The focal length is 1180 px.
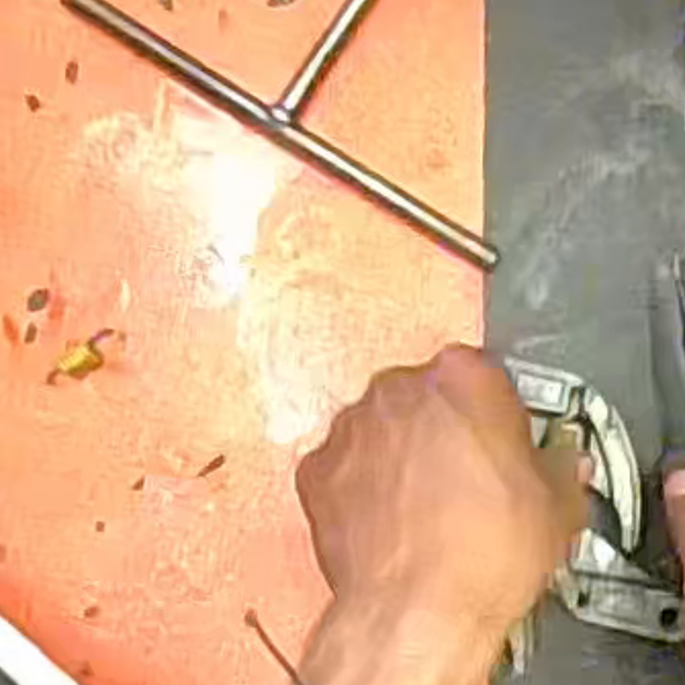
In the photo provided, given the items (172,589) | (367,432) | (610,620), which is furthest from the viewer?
(172,589)

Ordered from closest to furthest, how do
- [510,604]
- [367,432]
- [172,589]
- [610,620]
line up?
[510,604] < [367,432] < [610,620] < [172,589]

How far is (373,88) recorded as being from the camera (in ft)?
1.54

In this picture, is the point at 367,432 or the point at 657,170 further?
the point at 657,170

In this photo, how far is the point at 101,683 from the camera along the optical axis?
44.2 cm

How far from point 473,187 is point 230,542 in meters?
0.17

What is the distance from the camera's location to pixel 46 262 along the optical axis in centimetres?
47.2

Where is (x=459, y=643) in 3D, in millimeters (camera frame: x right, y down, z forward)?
(31, 80, 307)

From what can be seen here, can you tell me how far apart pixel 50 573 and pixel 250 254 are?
0.471 feet

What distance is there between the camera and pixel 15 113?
0.48 metres

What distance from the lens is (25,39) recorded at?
484mm

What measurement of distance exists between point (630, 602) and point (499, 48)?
0.22m

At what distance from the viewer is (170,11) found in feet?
1.59

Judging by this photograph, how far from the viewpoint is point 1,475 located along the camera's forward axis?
456 millimetres

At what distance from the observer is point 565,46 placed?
0.47 m

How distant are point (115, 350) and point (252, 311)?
0.181ft

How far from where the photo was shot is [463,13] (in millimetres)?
475

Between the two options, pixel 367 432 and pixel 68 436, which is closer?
pixel 367 432

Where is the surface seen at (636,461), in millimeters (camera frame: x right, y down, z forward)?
(108, 43, 422)

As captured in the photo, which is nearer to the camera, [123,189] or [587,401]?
[587,401]

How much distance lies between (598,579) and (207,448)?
6.14 inches

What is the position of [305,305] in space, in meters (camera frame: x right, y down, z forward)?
(-0.014, -0.014, 0.461)

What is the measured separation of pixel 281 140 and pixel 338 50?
4.2 cm
